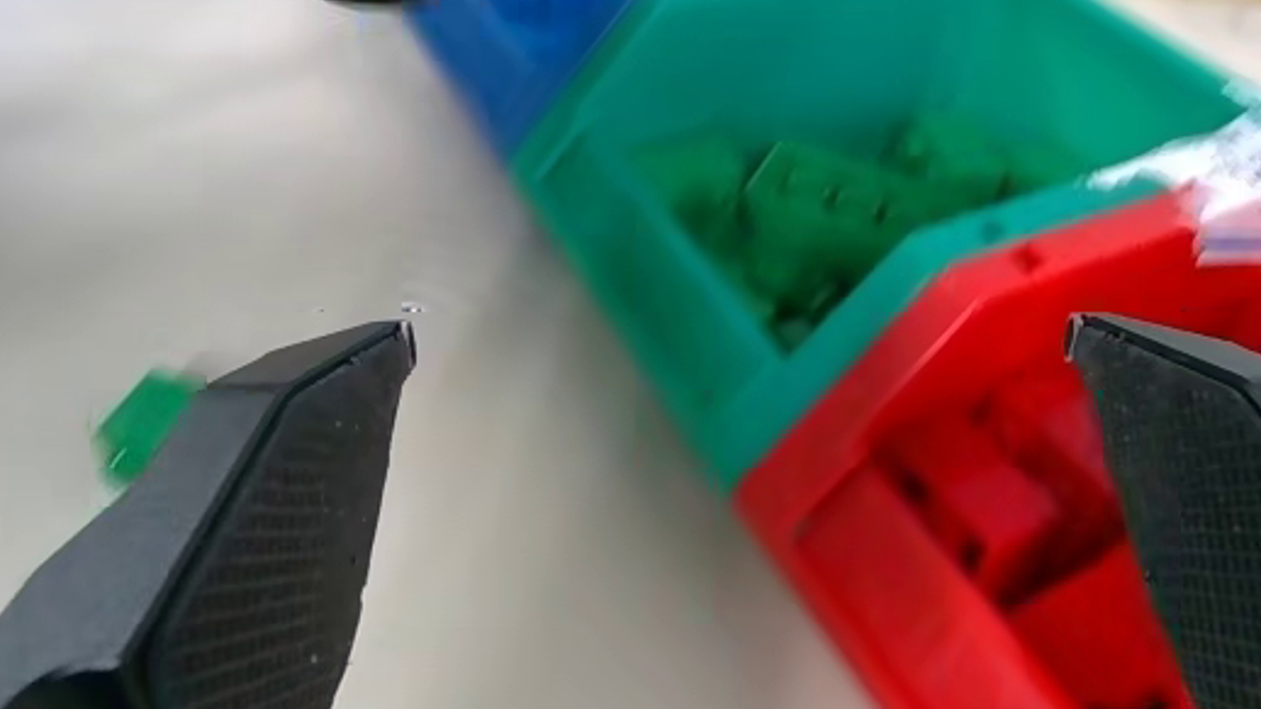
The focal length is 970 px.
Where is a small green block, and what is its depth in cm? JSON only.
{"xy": [142, 420], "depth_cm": 20.4}
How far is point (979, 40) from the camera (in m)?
0.318
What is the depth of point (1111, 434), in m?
0.096
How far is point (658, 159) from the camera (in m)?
0.270
